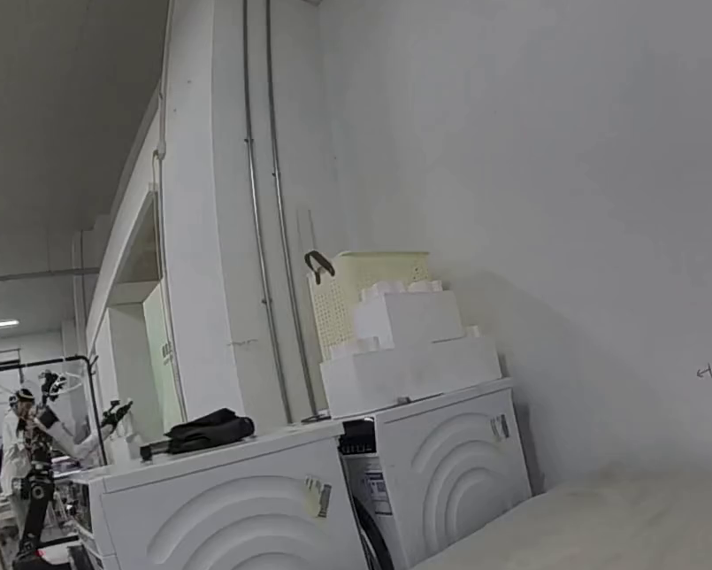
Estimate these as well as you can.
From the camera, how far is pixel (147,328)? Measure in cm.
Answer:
468.2cm or so.
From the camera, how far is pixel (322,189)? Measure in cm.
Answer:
241.6cm or so.
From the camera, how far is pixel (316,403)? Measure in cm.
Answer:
206.6cm or so.
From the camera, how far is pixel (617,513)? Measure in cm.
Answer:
88.0cm or so.
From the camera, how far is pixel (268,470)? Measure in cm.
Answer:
97.3cm or so.
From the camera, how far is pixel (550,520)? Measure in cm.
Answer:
97.2cm or so.
